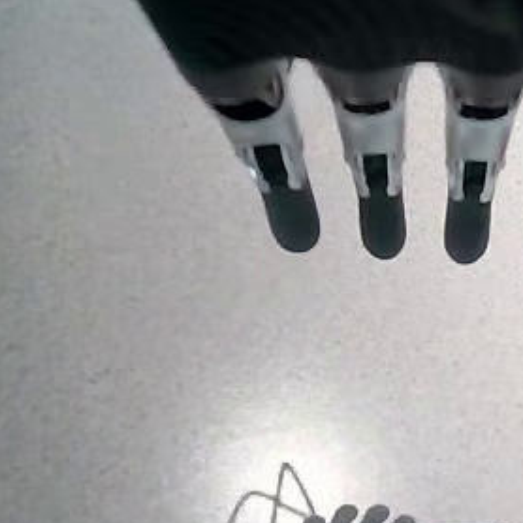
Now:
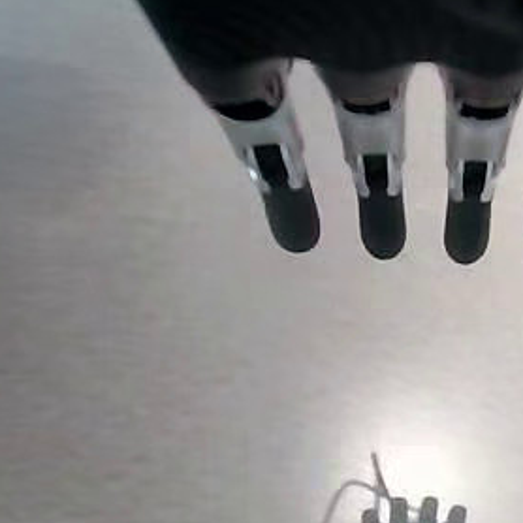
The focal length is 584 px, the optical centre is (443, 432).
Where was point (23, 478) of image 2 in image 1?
out of view
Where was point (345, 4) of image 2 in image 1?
on the gripper
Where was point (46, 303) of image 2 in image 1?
out of view
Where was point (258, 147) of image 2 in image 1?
on the gripper
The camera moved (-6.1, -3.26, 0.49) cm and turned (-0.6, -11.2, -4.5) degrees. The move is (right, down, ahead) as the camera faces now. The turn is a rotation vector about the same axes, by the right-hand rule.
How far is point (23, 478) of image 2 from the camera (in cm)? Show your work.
Same point in image 1: out of view, so can't triangulate
Depth by eye ≈ 44.3 cm
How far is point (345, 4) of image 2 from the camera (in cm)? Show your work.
Same point in image 1: it moves with the camera, so can't triangulate
Depth by eye ≈ 7.1 cm
